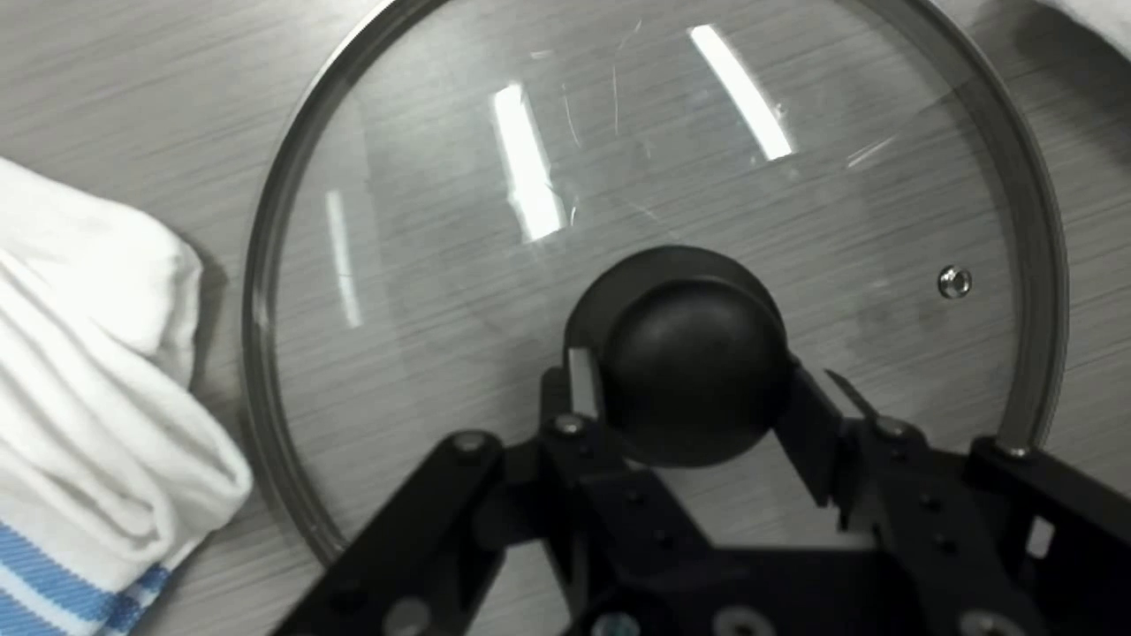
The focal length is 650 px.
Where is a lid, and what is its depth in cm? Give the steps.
Pixel: (532, 138)
Opposite edges: (244, 299), (1041, 167)
Apparent span = √((1041 − 244)² + (299 − 167)²) = 808 px
Actual span ≈ 24.7 cm
Depth = focal length × actual span / apparent span = 650 × 24.7 / 808 = 19.9 cm
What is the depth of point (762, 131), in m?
0.20
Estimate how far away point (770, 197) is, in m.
0.20
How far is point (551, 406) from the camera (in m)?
0.14
